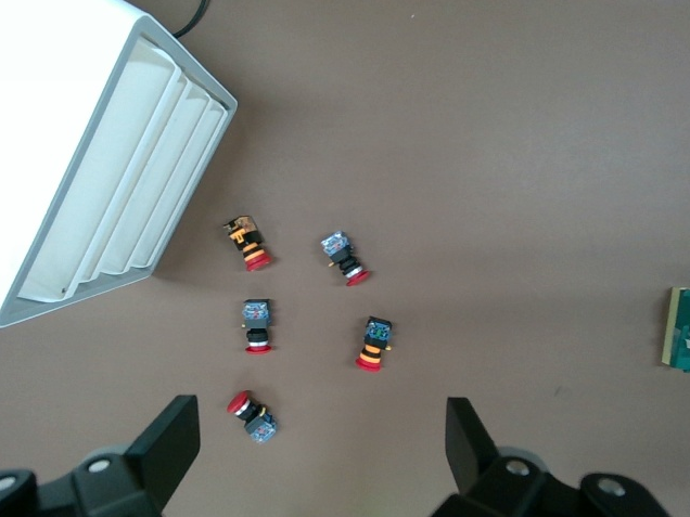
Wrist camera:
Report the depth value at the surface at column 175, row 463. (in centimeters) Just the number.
13.3
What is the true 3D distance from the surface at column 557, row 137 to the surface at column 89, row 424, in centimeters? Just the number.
83.3
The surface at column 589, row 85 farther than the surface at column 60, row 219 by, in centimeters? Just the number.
23.5
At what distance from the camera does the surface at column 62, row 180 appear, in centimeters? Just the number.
33.2
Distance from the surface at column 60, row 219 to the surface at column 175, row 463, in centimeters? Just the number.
31.2
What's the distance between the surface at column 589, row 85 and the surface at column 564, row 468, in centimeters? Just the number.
59.1
